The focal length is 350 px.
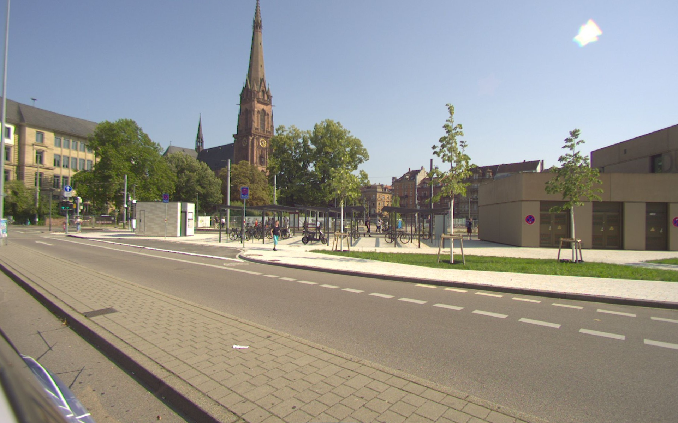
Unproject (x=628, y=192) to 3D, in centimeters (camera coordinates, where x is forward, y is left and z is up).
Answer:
(2103, -1760, 102)

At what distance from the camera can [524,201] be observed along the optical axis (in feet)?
71.1

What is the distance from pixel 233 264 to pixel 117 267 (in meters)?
3.47

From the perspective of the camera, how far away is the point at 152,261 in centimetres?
1271

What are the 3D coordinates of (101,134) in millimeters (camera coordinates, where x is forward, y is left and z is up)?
(70566, 46575, 14828)

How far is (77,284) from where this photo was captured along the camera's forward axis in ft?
23.4

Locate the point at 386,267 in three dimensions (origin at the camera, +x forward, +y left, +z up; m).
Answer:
(11.52, -1.74, -1.82)

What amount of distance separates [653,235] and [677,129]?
6453mm

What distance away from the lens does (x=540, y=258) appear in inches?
679

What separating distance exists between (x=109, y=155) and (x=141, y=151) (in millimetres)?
5641

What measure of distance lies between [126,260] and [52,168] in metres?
81.0

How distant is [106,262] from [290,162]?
2294 inches

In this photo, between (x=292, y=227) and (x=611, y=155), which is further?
(x=292, y=227)

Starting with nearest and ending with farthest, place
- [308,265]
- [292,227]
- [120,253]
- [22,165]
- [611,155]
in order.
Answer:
[308,265] → [120,253] → [611,155] → [292,227] → [22,165]

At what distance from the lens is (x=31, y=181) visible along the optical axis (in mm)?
70323

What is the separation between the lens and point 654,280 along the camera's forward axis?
10053mm

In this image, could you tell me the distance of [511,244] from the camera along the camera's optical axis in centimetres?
2335

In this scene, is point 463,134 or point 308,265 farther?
point 463,134

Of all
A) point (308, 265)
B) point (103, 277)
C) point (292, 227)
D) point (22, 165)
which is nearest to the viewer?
point (103, 277)

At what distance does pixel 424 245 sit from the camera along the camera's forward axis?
2482 centimetres

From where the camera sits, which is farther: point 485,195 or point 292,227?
point 292,227

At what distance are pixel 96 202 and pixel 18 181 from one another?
58.7 ft

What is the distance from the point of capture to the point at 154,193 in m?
70.3
